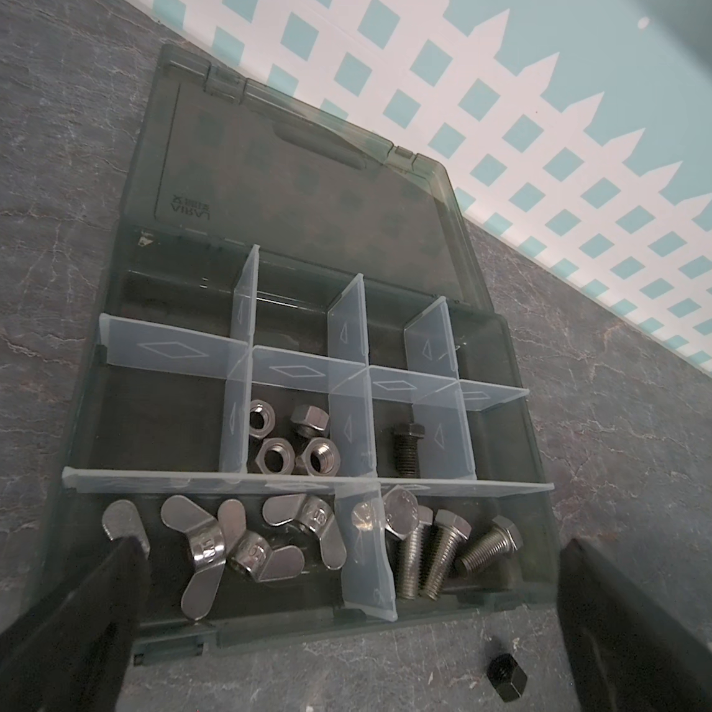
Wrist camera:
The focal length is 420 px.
To drag the organizer box at [516, 456] across to the open smoky lid at [297, 180], does it go up or down in the image?
Up.
Is the gap between the gripper fingertips and the boxed black bolt at [410, 447] larger than 0.1 metres, measured in a straight line?
Yep.
right or left: the open smoky lid at [297, 180] position relative to gripper in the photo?
Left.
Would moving the organizer box at [516, 456] left or right bring it to the horizontal centre of the image?
Left.
